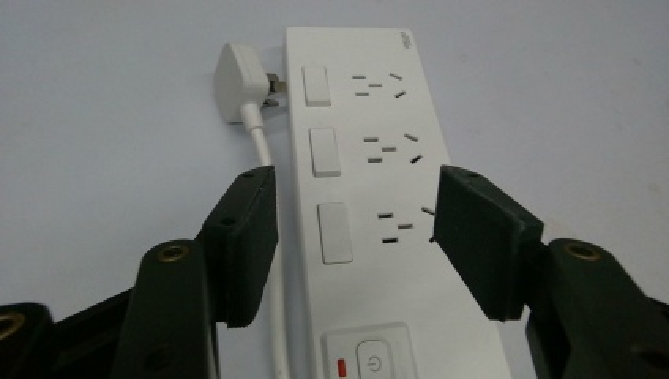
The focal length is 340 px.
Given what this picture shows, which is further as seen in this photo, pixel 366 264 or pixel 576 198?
pixel 576 198

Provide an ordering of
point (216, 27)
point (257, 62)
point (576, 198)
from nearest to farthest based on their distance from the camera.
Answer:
point (257, 62), point (576, 198), point (216, 27)

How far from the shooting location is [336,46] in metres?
0.216

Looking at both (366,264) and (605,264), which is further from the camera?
(366,264)

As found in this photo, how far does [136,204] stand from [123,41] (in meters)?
0.120

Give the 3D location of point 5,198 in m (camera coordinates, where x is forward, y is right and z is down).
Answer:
(0.177, -0.171, 0.004)

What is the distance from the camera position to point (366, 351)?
143 mm

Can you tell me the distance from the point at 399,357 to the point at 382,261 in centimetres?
4.2

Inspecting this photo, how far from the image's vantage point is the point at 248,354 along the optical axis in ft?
0.530

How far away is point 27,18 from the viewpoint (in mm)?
225

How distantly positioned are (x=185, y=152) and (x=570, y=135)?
25.9 cm

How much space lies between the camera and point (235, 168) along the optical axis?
200 mm

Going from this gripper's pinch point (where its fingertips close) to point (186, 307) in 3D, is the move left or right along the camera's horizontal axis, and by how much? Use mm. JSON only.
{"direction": "left", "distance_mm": 35}

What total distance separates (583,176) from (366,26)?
0.610ft

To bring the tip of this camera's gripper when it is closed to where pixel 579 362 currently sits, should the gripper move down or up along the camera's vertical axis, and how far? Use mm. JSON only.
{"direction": "down", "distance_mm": 21}

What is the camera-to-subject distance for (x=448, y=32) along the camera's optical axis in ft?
0.880

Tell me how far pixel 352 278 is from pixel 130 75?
0.621 feet

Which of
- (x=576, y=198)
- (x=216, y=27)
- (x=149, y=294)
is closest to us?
(x=149, y=294)

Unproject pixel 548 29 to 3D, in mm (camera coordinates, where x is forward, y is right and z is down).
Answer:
(285, 179, -135)

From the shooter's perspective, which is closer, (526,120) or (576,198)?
(576,198)

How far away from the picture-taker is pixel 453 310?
15.7 centimetres

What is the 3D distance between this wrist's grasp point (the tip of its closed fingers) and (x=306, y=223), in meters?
0.058

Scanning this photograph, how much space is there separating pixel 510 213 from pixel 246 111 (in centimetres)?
15.2

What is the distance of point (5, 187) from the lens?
0.179 meters

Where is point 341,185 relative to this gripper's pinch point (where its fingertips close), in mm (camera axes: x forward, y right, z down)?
(63, -6, -10)

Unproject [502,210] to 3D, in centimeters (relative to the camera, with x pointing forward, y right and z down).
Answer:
(7.9, 3.9, 0.5)

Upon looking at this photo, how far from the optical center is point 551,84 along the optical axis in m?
0.260
